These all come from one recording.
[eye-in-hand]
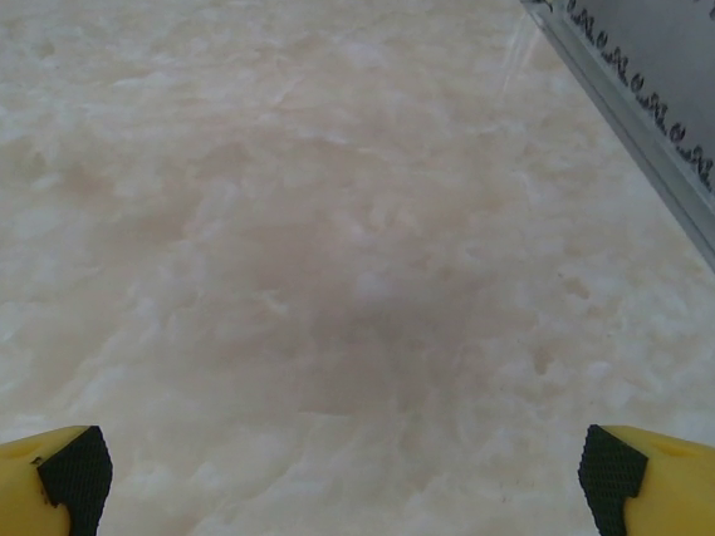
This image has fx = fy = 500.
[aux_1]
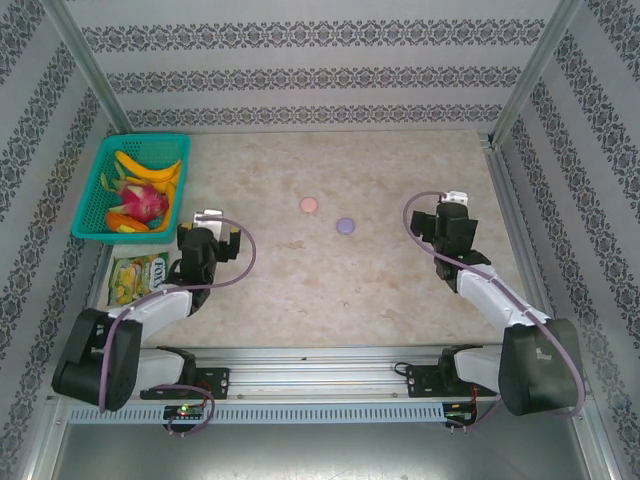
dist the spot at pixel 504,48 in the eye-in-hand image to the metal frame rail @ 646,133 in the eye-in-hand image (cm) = 12
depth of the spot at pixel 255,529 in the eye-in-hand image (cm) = 20
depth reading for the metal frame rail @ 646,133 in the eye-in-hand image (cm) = 37
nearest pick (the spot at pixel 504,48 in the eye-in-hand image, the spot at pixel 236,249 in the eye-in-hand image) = spot at pixel 236,249 in the eye-in-hand image
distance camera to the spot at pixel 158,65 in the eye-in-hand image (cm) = 34
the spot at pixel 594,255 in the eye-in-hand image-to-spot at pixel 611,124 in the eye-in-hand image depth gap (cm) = 9
